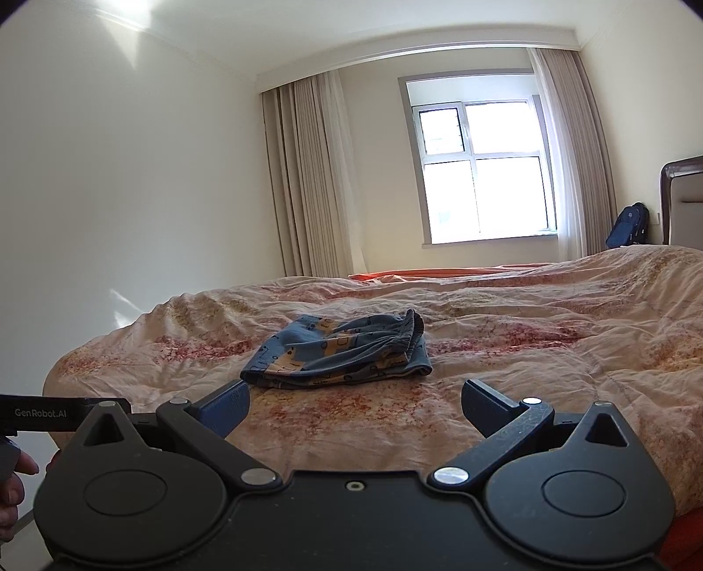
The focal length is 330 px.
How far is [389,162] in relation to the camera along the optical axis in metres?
2.803

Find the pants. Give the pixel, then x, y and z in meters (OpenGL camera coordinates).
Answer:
(338, 352), at (-0.023, -0.064, -0.431)

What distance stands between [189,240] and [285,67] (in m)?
2.026

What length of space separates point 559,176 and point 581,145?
38.3 centimetres

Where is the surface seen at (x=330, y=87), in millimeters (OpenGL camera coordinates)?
(-240, 2047, -2625)

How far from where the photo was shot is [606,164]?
2.102m

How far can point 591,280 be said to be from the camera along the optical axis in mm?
593

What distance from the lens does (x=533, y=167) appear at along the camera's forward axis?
303.0cm

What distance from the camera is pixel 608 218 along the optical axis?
2.210 meters

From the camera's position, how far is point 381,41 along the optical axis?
2.260 m

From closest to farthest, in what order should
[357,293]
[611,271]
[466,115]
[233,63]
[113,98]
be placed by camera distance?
1. [611,271]
2. [357,293]
3. [113,98]
4. [233,63]
5. [466,115]

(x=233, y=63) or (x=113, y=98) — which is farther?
(x=233, y=63)

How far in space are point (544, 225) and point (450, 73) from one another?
74.50 inches

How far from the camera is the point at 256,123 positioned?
8.855ft

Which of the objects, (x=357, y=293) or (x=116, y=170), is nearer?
(x=357, y=293)

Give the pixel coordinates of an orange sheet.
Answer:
[422,274]

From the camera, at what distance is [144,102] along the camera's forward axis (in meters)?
1.403

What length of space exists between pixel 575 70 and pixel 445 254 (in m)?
2.329

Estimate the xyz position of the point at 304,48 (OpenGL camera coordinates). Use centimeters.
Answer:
(-46.5, 231.8, -228.9)
